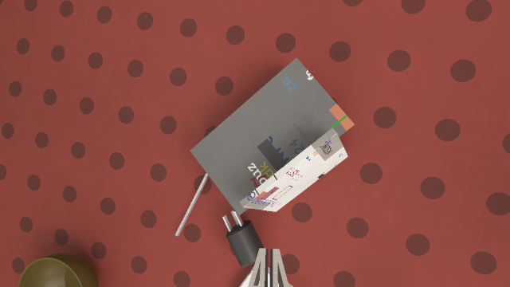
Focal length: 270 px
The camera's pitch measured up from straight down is 12°.
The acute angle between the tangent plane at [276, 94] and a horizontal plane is 0°.
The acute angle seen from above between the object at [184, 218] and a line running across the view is 62°.
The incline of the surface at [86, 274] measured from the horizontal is 80°.
